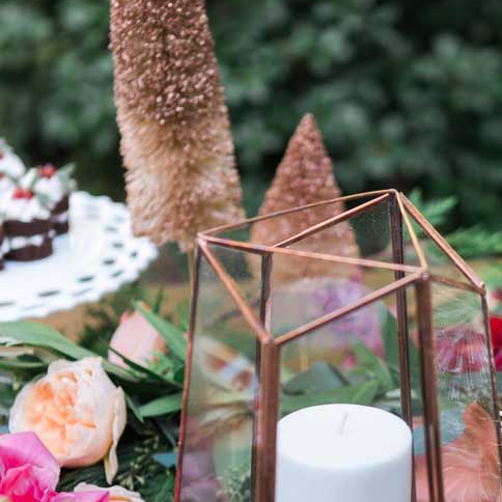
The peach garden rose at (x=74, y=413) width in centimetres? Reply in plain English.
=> Edge to edge, the peach garden rose at (x=74, y=413) spans 6.6 centimeters.
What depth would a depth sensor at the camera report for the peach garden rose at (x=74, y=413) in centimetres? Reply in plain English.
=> The peach garden rose at (x=74, y=413) sits 102.4 centimeters from the camera.
